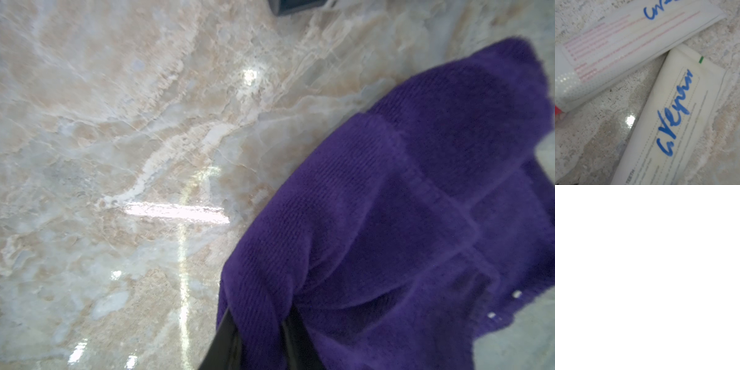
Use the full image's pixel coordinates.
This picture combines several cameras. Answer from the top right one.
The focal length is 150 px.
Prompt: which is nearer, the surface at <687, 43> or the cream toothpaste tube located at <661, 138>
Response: the cream toothpaste tube located at <661, 138>

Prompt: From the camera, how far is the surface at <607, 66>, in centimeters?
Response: approx. 8.9 cm

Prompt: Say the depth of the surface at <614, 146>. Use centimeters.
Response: approx. 9.9 cm

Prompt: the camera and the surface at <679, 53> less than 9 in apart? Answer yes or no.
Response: yes

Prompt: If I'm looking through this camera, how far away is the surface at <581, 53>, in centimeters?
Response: approx. 8.6 cm

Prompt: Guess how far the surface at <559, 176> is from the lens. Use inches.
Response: approx. 3.4 in

